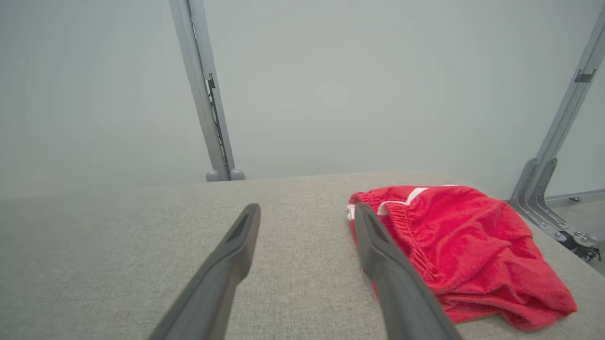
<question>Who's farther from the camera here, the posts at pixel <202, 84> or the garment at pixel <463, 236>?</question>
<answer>The posts, by depth.</answer>
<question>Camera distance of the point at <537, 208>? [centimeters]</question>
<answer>77.5 centimeters, roughly.</answer>
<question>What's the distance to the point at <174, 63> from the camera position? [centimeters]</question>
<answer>Roughly 55.9 centimeters from the viewpoint.</answer>
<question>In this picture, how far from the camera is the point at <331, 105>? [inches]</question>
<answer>Depth: 24.8 inches.</answer>
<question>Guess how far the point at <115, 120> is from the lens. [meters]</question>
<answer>Its depth is about 0.616 meters.</answer>
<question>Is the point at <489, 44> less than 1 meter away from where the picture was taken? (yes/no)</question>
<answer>Yes.</answer>
